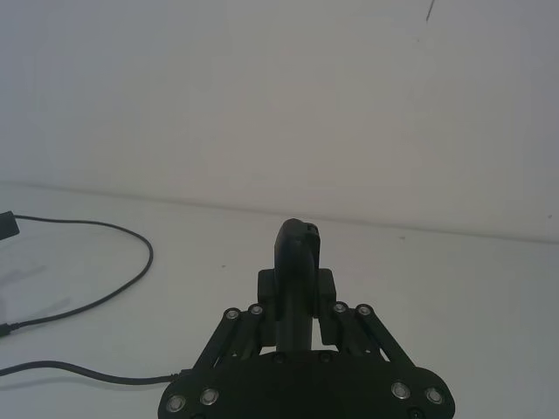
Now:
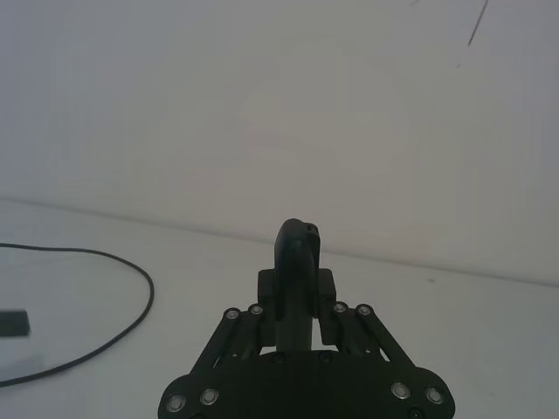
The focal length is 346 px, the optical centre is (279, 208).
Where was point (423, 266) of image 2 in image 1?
[397, 228]
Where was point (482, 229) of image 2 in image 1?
[449, 190]
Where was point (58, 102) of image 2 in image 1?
[58, 88]
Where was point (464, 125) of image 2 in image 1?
[427, 94]
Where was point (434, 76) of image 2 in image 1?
[398, 50]
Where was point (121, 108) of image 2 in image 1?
[116, 91]
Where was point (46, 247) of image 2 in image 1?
[54, 221]
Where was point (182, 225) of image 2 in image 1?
[177, 199]
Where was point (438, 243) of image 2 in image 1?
[410, 205]
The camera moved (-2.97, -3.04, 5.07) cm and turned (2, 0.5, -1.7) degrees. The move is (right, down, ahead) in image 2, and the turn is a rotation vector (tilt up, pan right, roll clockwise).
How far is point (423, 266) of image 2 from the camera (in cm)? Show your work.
Match in image 1: (397, 228)
Lens distortion: small
Corrected for the turn = (397, 228) rotated by (-2, -0.5, 1.7) degrees = (393, 244)
Parallax in x = 393 - 423 = -30 px
Pixels from centre = 393 - 279 = 114 px
Depth = (focal length * move right - pixels from centre * move ahead) / parallax = (346 * (-2.97) - 114 * 5.07) / (-30) = (-1027.62 - 577.98) / (-30) = -1605.6 / (-30) = 53.5 cm
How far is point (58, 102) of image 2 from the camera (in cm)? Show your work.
Match in image 1: (58, 88)
Lens distortion: small
Corrected for the turn = (58, 88) rotated by (-2, -0.5, 1.7) degrees = (60, 94)
Parallax in y = 94 - 102 = -8 px, too small to triangulate
Depth ~ 56.8 cm
